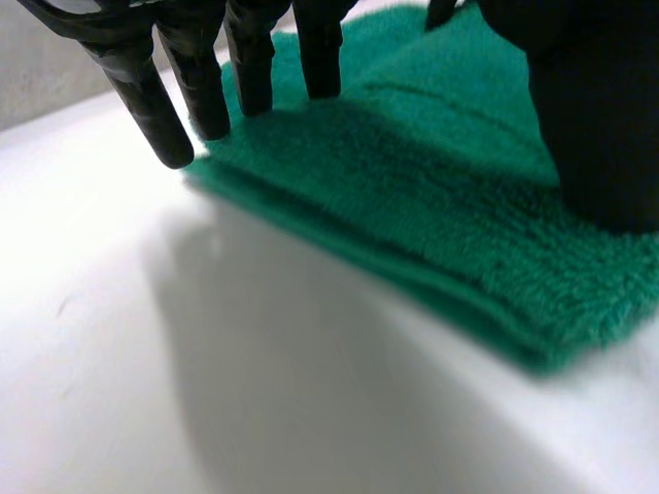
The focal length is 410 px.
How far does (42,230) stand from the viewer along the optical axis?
0.29 meters

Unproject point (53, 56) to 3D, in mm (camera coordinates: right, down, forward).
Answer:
(-361, -253, 522)

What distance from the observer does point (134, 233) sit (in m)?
0.27

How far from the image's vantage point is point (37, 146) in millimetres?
439

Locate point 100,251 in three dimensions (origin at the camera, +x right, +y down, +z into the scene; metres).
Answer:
(-0.149, 0.001, 0.261)

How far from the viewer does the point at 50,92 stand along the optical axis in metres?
0.54

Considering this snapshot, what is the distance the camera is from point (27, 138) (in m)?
0.47

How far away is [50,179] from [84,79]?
27.0cm

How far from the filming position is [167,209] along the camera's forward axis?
284mm

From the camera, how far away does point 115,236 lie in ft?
0.89

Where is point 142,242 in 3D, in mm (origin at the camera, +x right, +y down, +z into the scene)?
(-122, -5, 260)

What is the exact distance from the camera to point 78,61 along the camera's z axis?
538mm

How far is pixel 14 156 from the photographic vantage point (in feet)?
1.40
